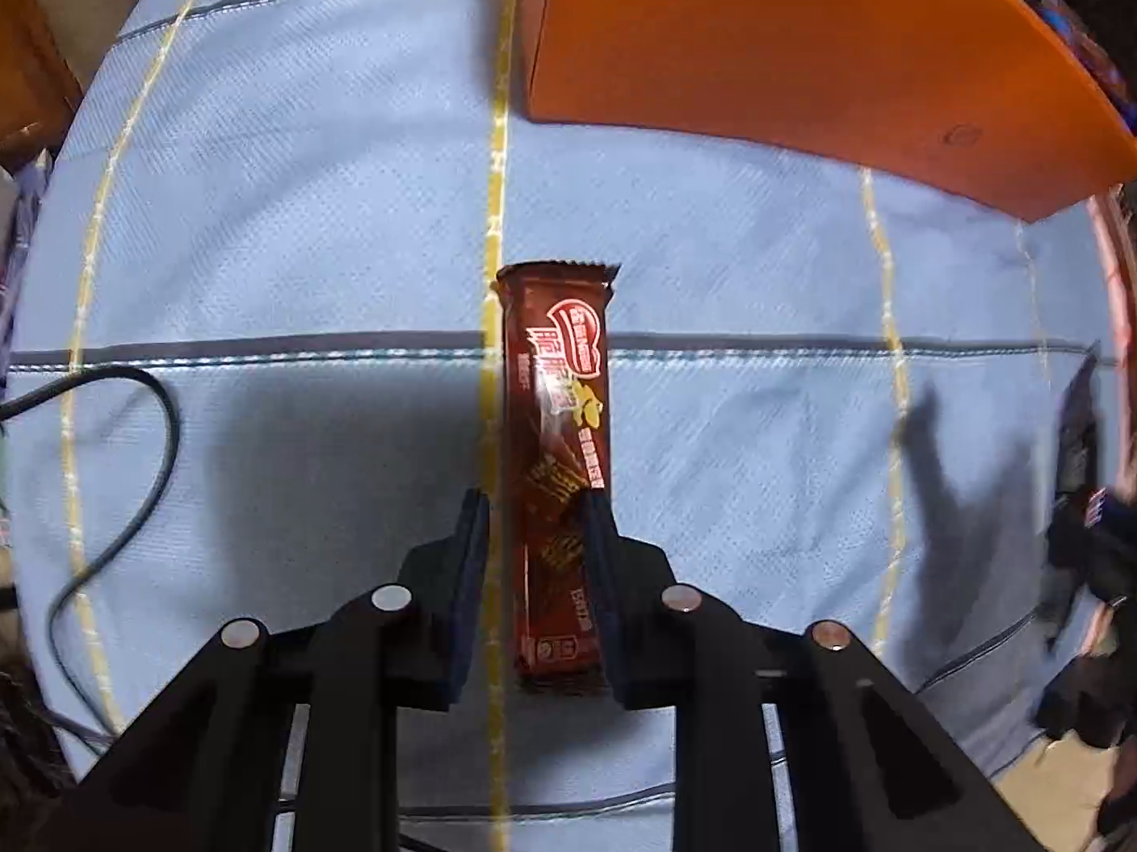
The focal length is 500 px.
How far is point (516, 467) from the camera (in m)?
0.13
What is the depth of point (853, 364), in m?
0.15
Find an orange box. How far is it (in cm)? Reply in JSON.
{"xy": [742, 14], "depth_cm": 9.4}
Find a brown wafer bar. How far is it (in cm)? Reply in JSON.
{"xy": [560, 457], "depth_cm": 12.7}
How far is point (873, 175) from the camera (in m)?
0.17
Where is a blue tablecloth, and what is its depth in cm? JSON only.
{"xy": [298, 215], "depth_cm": 13.7}
